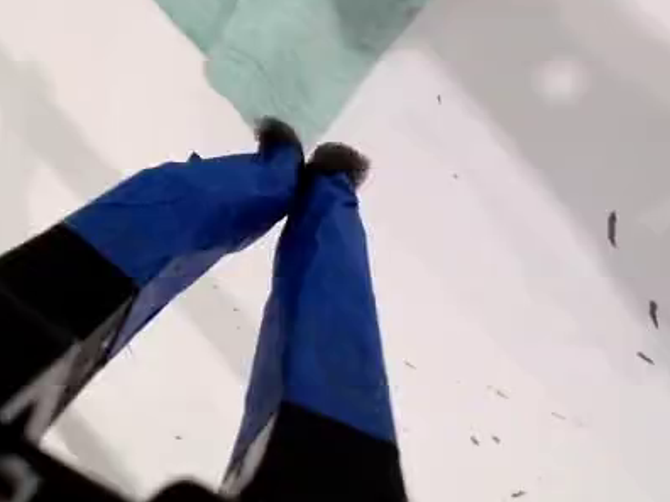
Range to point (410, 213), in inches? 11.5 inches.
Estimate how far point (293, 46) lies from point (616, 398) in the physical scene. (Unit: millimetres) 161 millimetres.
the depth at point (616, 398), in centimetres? 28.5 centimetres.
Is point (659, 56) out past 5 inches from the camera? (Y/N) Y.
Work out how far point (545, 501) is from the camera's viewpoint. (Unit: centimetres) 31.9 centimetres.
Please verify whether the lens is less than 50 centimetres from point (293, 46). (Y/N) Y.
